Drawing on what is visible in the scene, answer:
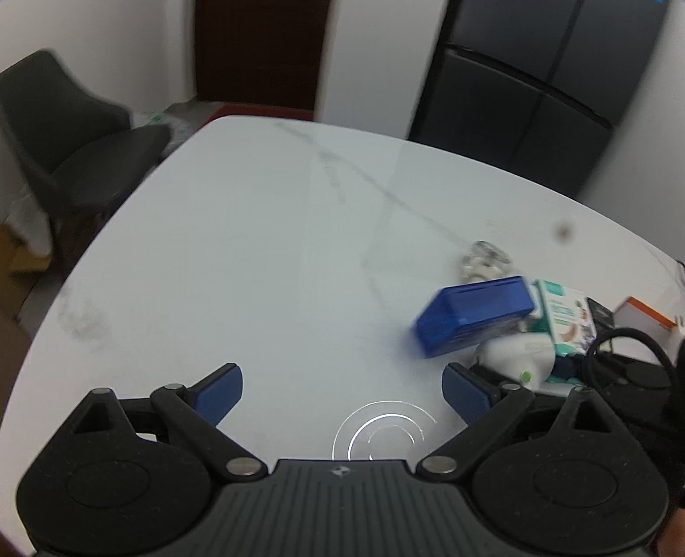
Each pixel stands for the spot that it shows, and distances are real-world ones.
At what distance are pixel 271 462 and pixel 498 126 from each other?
1333 mm

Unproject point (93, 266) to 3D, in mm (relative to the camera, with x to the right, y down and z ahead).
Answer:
(-256, -15, 273)

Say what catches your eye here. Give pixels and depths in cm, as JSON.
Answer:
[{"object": "white marble table", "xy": [265, 264], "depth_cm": 30.3}, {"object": "white plug adapter", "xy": [518, 361], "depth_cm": 22.3}]

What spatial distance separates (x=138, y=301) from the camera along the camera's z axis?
0.259 meters

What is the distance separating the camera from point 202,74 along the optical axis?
182.9cm

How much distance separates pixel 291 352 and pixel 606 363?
0.814 ft

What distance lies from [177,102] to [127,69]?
2.008 ft

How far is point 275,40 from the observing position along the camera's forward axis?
5.318ft

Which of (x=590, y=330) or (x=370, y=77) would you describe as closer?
(x=590, y=330)

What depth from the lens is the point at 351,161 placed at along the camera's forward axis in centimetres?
43.0

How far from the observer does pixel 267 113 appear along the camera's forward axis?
1.913 meters

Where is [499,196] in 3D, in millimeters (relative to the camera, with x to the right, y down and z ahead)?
(231, -123, 444)

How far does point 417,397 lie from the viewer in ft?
0.795

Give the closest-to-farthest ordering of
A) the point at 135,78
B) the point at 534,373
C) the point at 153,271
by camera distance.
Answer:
the point at 534,373 → the point at 153,271 → the point at 135,78

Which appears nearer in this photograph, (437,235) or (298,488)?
(298,488)

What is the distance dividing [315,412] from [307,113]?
2056 mm

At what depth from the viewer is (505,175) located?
19.46 inches

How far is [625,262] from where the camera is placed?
426 mm
